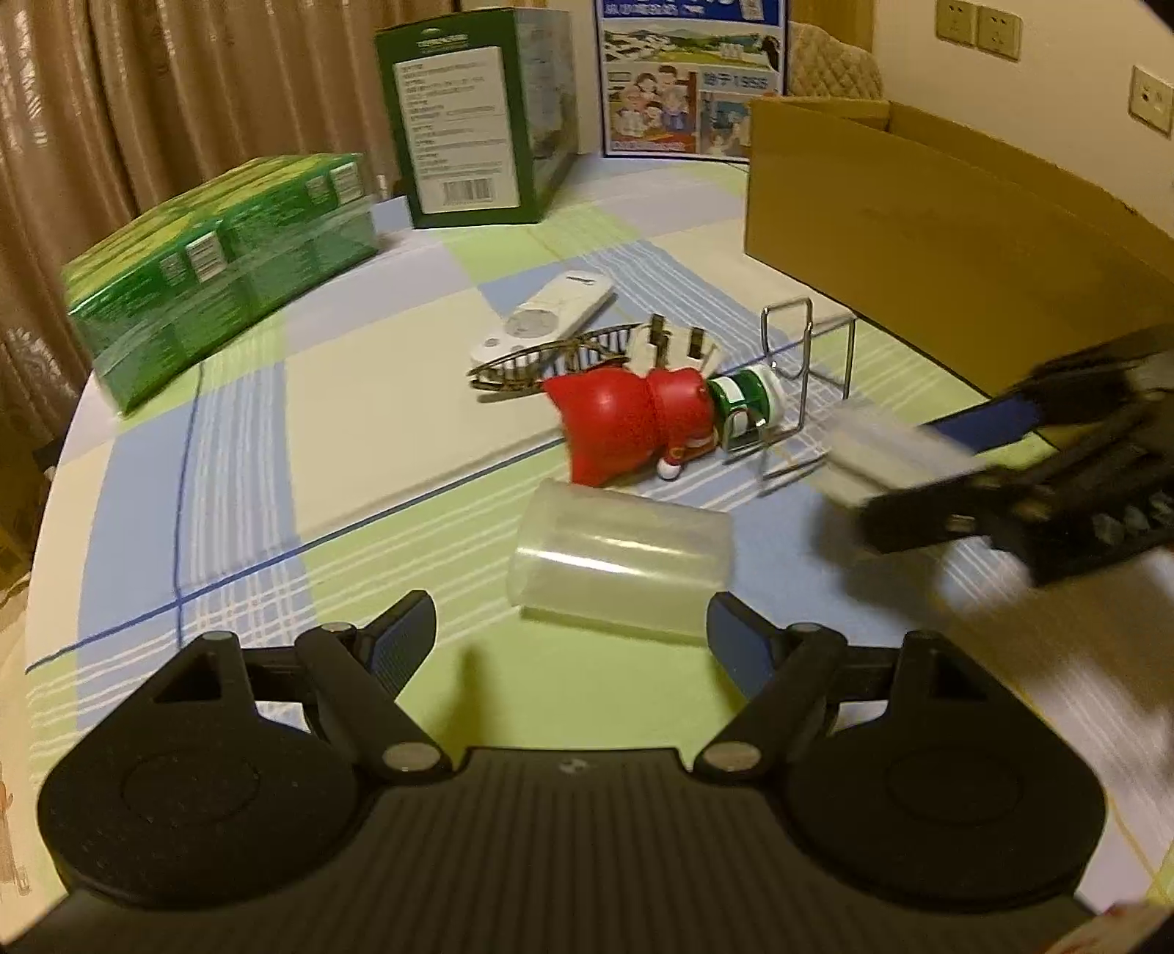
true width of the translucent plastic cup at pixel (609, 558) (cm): 4.7
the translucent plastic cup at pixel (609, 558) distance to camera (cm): 18.0
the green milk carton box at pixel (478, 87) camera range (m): 0.363
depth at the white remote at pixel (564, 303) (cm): 32.2
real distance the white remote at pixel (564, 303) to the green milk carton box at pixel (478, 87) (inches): 8.9
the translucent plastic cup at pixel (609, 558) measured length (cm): 7.3
